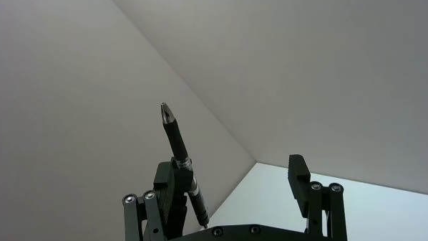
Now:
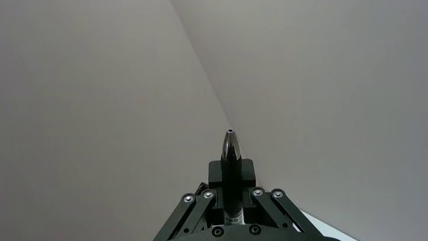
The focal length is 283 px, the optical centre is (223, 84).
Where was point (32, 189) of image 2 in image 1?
[47, 218]
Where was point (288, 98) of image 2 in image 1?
[244, 74]
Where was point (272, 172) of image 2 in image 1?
[258, 144]
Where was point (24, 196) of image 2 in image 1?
[42, 226]
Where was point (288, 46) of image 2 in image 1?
[227, 30]
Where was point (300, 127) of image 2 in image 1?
[261, 95]
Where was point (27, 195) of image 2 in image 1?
[44, 224]
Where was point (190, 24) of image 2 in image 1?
[148, 33]
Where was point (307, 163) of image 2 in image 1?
[278, 125]
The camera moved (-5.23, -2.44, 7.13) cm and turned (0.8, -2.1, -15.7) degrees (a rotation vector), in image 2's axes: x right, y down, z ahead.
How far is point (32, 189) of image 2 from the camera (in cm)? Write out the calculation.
In image 1: (47, 218)
Lens distortion: small
With the camera's turn undone = (47, 218) rotated by (-0.8, 2.1, 15.7) degrees = (31, 169)
Shift in y = 169 − 189 = -20 px
Pixels from centre = 169 − 84 = 85 px
Depth = (focal length × move down − pixels from centre × move ahead) ÷ shift = (283 × (-2.44) − 85 × 7.13) ÷ (-20) = (-690.52 − 606.05) ÷ (-20) = -1296.57 ÷ (-20) = 64.8 cm
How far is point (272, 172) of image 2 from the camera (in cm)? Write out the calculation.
In image 1: (258, 144)
Lens distortion: small
With the camera's turn undone = (258, 144) rotated by (-0.8, 2.1, 15.7) degrees = (250, 157)
Shift in x = 250 − 272 = -22 px
Pixels from centre = 250 − 223 = 27 px
Depth = (focal length × move right − pixels from centre × move ahead) ÷ shift = (283 × (-5.23) − 27 × 7.13) ÷ (-22) = (-1480.09 − 192.51) ÷ (-22) = -1672.6 ÷ (-22) = 76.0 cm
